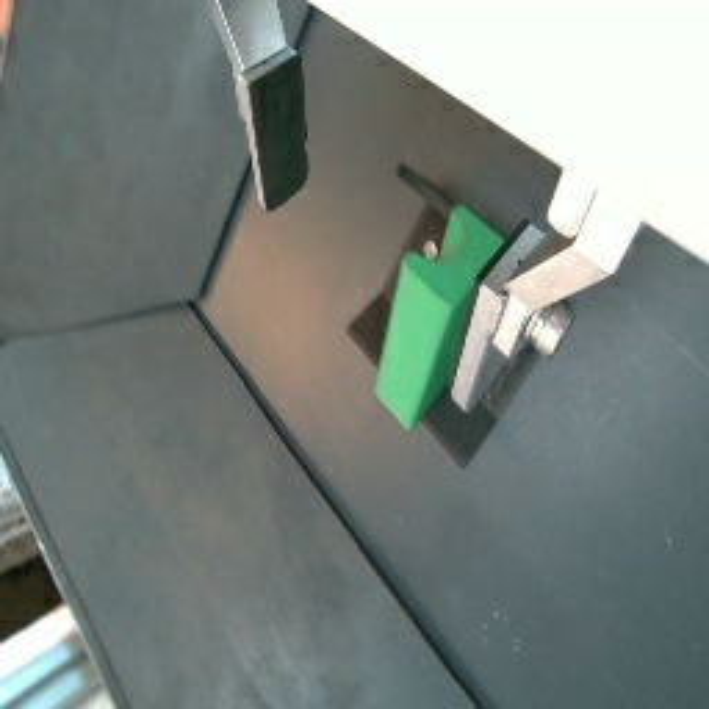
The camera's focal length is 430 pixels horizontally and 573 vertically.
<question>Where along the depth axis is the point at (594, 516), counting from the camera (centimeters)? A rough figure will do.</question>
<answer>~30 centimeters.</answer>
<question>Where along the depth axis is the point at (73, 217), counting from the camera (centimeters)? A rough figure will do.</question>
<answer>~42 centimeters.</answer>
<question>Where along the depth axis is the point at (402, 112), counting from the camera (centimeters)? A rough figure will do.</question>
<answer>~35 centimeters.</answer>
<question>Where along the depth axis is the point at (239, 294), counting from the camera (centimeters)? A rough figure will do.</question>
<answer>~45 centimeters.</answer>
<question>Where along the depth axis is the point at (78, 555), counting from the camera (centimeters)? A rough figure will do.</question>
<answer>~38 centimeters.</answer>
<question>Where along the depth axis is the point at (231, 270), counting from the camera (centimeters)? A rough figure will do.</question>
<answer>~45 centimeters.</answer>
